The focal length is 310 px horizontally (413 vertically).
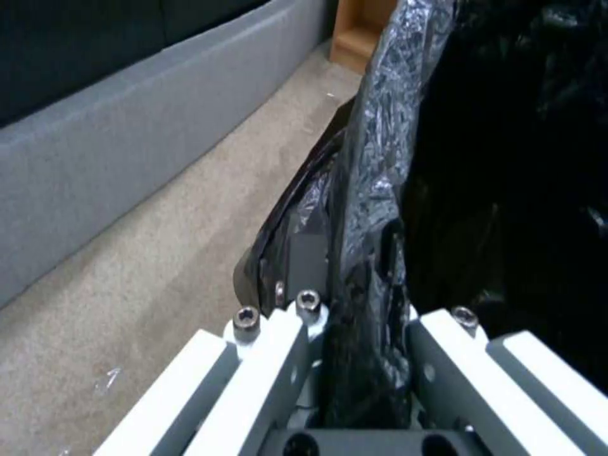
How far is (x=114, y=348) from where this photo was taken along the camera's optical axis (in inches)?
16.72

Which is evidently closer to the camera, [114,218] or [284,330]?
[284,330]

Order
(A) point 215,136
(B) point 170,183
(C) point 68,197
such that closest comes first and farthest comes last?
(C) point 68,197, (B) point 170,183, (A) point 215,136

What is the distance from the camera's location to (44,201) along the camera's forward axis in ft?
1.35

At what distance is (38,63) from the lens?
0.36 meters

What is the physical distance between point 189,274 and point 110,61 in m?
0.27

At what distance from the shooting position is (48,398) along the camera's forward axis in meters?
0.38

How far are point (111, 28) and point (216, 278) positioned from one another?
0.31m

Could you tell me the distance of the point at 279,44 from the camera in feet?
2.72

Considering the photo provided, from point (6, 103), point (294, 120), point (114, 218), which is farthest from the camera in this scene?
point (294, 120)

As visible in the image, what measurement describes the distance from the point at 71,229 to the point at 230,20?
1.418 feet

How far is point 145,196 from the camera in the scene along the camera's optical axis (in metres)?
0.57

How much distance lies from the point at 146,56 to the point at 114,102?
0.294ft

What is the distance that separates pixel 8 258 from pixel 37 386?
5.09 inches

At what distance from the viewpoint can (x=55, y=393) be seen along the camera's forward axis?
38.1cm

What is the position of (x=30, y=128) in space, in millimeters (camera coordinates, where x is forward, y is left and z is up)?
(370, 333, 90)

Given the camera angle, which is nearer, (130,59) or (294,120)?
(130,59)

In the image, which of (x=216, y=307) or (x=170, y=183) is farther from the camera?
(x=170, y=183)

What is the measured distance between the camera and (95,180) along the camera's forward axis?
1.528ft

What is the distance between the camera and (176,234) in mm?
553

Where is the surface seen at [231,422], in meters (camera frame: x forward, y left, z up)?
(0.061, 0.015, -0.029)

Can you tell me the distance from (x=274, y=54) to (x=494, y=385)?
0.85m

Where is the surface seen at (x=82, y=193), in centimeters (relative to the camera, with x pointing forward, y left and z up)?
(45.6, 33.1, 3.8)
